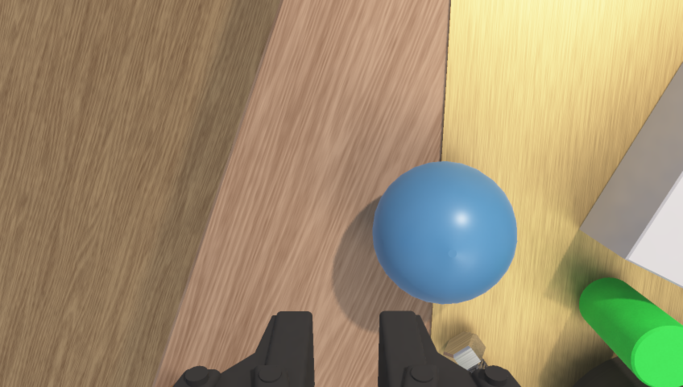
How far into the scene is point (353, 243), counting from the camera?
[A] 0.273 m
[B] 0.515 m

A

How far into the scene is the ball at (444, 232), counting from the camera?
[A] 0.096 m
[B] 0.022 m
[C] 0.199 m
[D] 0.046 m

C

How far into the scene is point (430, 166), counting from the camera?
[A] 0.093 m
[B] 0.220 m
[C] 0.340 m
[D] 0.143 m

B

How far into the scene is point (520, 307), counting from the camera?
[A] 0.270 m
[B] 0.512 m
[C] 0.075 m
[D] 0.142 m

A

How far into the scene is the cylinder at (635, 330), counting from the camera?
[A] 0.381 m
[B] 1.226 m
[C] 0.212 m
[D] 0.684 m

C

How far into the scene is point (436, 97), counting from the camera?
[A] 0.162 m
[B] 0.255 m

B

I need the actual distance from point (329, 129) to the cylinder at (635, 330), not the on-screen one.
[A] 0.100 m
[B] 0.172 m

B

